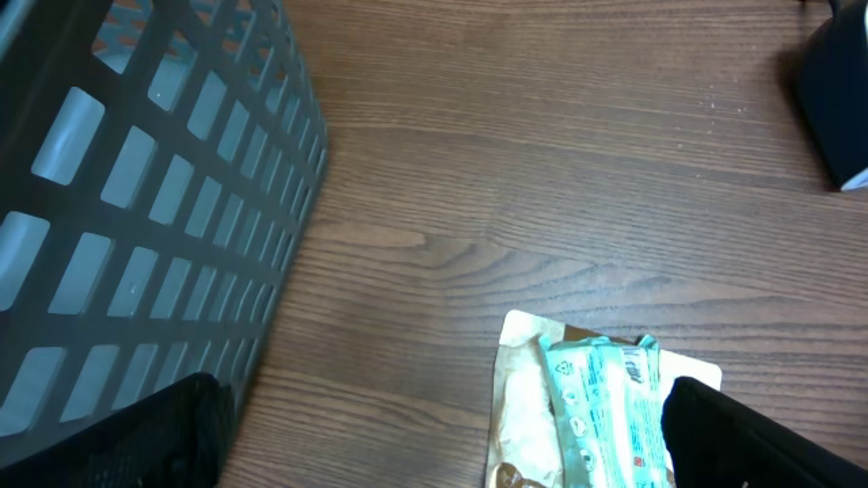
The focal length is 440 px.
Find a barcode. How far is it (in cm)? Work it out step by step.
Pixel: (634, 358)
Opposite edges: (631, 347), (638, 382)
Size in pixels = √((638 − 631)² + (382 − 347)²) = 36 px
Actual size ≈ 2.2 cm
Depth = focal length × actual size / size in pixels = 440 × 2.2 / 36 = 26.9 cm
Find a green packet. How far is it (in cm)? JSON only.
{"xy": [601, 372], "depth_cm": 28.5}
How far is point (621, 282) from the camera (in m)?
0.331
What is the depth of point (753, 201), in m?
0.336
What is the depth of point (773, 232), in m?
0.330
